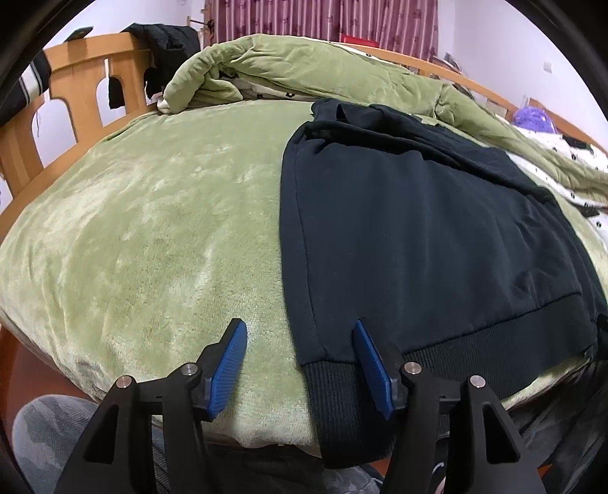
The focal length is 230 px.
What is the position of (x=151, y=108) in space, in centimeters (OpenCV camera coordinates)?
(-56.9, -59.6, 60.3)

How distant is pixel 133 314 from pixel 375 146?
0.322 meters

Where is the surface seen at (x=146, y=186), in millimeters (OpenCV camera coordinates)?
(-176, -90, 216)

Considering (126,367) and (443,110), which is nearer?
(126,367)

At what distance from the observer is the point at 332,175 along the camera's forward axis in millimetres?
210

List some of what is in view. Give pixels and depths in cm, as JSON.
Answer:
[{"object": "dark sweatshirt", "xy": [418, 228], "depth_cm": 16.1}, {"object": "green plush bed cover", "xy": [152, 228], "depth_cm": 16.3}]

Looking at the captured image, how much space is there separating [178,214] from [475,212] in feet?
0.894

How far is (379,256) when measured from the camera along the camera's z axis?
5.60 inches

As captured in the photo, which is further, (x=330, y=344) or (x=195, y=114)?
(x=195, y=114)

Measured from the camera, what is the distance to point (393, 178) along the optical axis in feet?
0.696

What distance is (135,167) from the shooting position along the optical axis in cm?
26.9

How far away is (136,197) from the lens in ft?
0.657

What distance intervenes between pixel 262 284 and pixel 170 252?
0.243 feet

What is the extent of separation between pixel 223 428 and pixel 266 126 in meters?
0.425

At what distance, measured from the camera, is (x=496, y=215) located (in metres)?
0.176

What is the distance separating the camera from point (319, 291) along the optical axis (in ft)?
0.419

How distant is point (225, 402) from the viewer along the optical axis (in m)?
0.073
